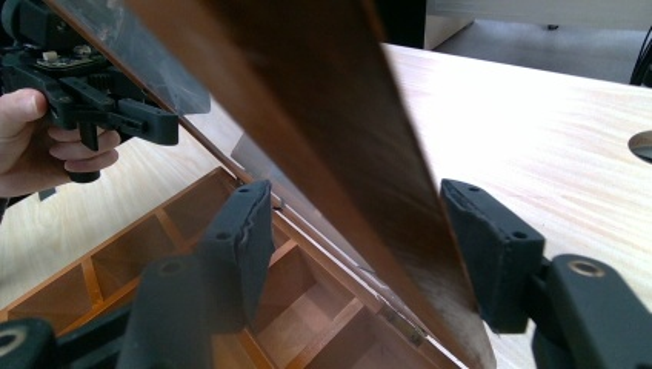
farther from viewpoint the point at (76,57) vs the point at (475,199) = the point at (76,57)
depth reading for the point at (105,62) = 262 mm
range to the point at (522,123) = 331 mm
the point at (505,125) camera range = 336 mm
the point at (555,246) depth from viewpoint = 232 mm
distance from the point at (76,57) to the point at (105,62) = 19 mm
